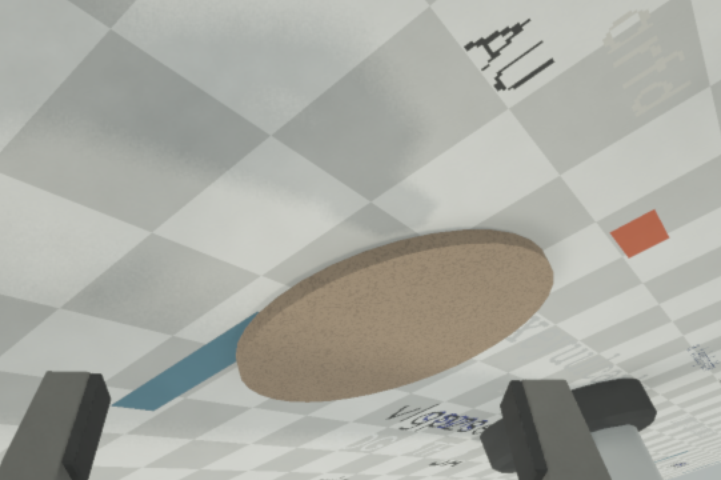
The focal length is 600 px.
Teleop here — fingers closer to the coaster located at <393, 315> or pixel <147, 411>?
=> the coaster
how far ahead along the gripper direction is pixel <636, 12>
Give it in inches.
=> around 0.9 inches
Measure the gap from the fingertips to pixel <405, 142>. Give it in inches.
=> around 2.1 inches
